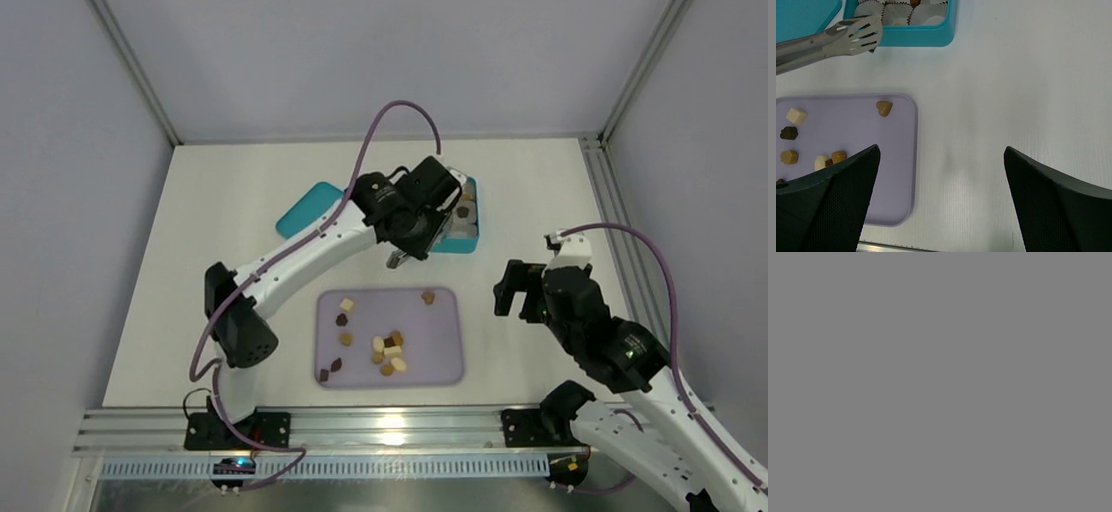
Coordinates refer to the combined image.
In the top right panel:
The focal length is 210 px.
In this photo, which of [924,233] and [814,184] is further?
[924,233]

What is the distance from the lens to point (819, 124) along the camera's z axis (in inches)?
15.11

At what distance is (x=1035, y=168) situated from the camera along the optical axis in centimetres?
10.0

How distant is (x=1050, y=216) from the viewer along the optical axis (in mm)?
84

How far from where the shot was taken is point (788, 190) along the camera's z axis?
2.68 inches

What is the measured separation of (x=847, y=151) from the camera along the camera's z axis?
36.6 centimetres

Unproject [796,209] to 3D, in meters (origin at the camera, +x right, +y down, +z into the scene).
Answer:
(-0.049, 0.028, 0.067)

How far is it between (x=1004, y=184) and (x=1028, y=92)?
5.95 inches

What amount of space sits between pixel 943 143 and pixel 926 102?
77 millimetres

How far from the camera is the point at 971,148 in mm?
331

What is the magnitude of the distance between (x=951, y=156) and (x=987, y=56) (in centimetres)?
18.0

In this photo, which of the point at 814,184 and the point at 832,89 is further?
the point at 832,89

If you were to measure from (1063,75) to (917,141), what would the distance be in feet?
0.847

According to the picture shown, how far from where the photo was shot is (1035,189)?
3.87 inches

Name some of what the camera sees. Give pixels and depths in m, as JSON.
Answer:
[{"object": "teal box", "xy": [933, 39], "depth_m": 0.345}]

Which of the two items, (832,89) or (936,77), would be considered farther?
(832,89)

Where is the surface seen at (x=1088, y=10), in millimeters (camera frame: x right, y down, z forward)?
(233, -186, 330)

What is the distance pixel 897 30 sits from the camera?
32.6cm
